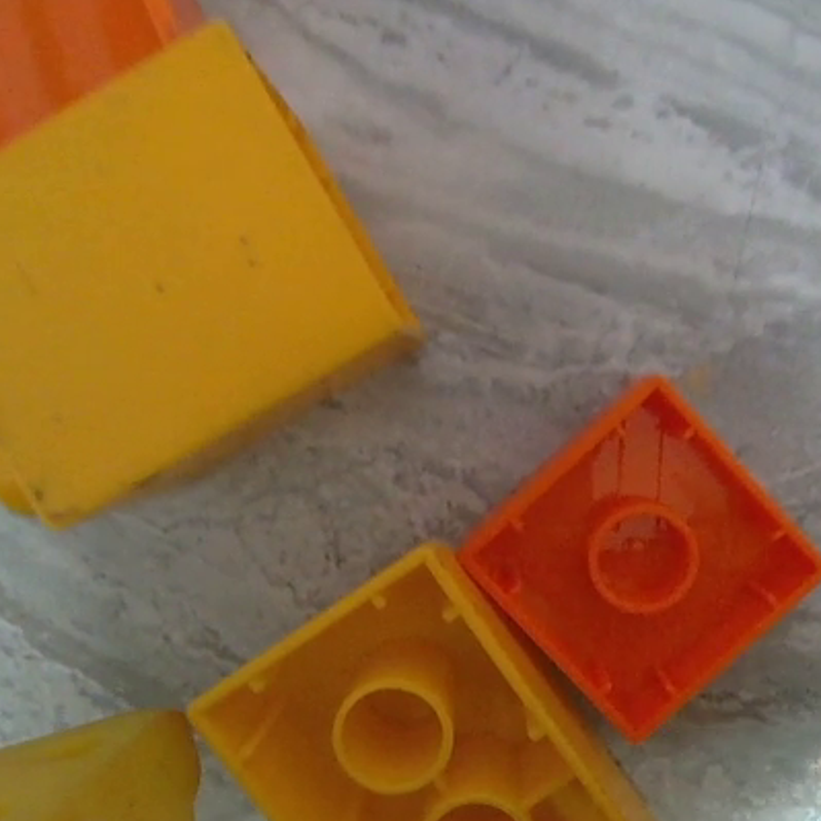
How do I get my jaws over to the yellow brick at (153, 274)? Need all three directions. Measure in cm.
3.4 left, 5.5 up and 0.3 forward
